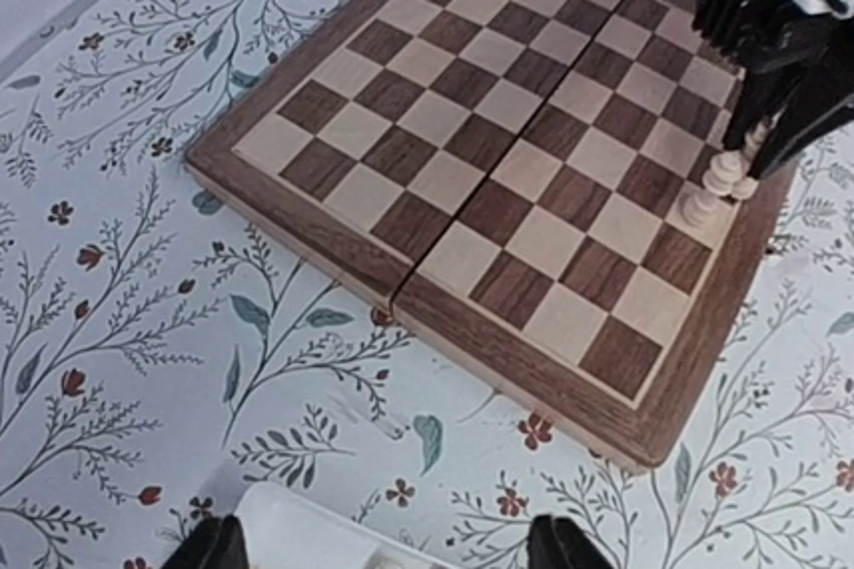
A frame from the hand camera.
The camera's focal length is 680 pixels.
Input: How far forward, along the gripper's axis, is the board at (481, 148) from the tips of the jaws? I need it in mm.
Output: 268 mm
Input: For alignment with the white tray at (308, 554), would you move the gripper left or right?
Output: Left
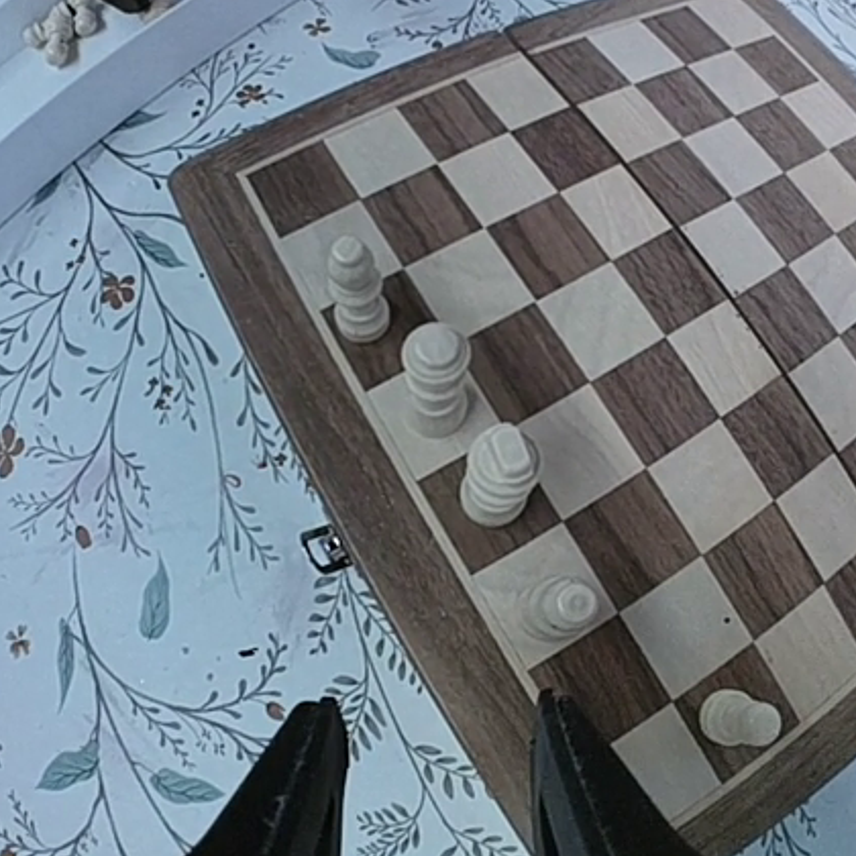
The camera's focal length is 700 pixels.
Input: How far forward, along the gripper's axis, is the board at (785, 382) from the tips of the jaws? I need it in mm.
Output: 119 mm
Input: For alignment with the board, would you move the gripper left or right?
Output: Right
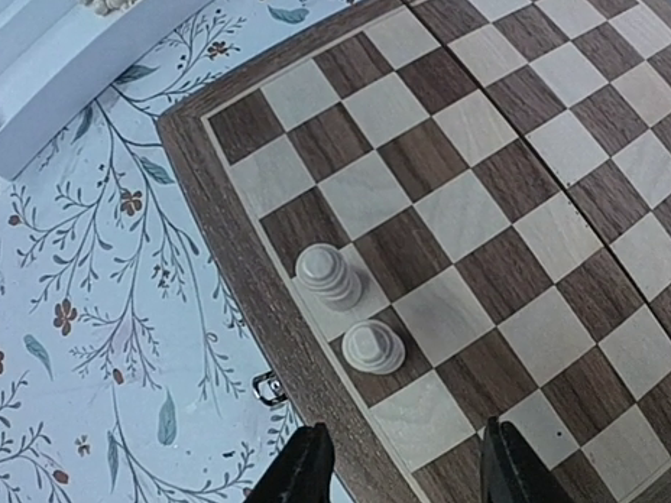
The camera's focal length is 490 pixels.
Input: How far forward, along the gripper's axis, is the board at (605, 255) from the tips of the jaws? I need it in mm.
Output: 102 mm
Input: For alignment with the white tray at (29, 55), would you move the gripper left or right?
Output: Left
